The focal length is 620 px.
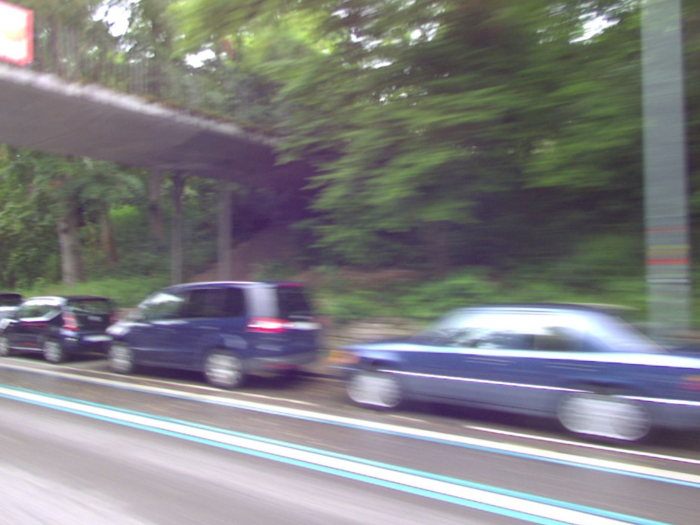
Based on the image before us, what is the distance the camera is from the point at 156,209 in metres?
24.1

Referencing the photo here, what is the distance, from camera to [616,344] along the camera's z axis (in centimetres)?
665

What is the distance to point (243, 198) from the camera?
74.4ft

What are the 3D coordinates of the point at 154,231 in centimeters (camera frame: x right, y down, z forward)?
(-958, -148, 2972)

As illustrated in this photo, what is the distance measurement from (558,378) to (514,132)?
6418mm

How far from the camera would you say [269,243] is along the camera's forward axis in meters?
21.1

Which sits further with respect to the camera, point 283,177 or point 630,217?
point 283,177

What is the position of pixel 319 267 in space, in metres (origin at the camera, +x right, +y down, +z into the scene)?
(-0.88, 0.14, 17.73)

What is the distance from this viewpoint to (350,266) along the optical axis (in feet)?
56.3

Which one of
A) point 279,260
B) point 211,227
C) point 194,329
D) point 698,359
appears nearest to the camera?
point 698,359

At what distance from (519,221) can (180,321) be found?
28.7 ft

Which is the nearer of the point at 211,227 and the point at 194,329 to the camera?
the point at 194,329

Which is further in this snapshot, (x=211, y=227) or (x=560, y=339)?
(x=211, y=227)

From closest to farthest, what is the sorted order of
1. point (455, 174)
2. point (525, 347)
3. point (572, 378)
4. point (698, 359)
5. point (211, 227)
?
point (698, 359), point (572, 378), point (525, 347), point (455, 174), point (211, 227)

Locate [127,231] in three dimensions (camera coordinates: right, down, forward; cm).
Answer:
(-1092, -150, 2968)

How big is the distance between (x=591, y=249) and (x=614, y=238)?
2.03 m

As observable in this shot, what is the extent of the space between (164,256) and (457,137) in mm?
13656

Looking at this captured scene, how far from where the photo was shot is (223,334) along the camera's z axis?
9.86 meters

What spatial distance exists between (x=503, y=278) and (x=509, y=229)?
148 centimetres

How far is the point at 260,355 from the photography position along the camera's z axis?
31.1 feet

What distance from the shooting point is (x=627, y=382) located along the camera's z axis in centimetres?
644

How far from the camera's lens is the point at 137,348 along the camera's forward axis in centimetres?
1108

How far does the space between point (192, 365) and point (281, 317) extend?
1883 millimetres
